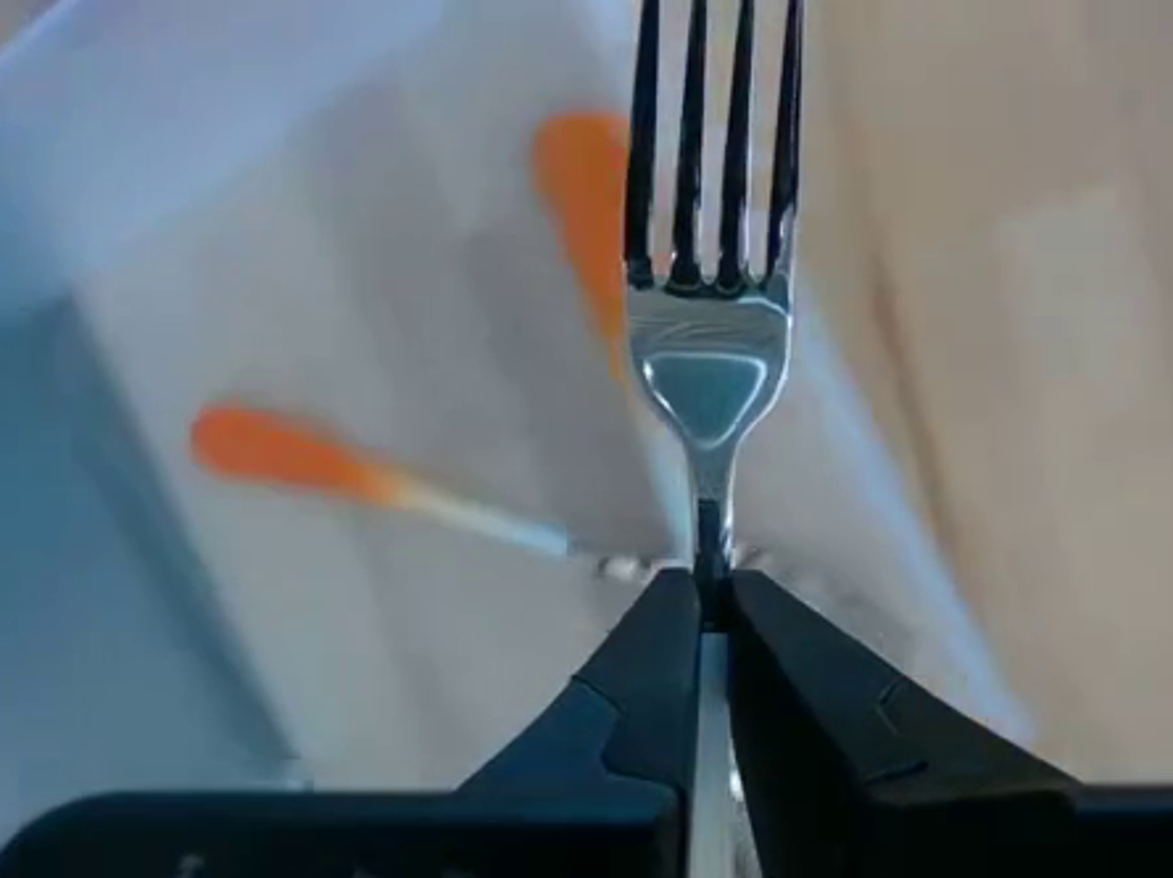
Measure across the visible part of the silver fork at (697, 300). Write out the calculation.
Actual size ≈ 2.0 cm
Edges: (627, 298), (790, 304)
Apparent size = √((790 − 627)² + (304 − 298)²) = 163 px
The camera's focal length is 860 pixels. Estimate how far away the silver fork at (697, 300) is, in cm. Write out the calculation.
Depth = focal length × actual size / apparent size = 860 × 2.0 / 163 = 10.6 cm
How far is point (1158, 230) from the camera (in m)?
0.163
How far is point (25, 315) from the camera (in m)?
0.211
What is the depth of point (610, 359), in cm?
18.8
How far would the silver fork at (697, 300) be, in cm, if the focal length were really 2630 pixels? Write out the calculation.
Depth = focal length × actual size / apparent size = 2630 × 2.0 / 163 = 32.3 cm
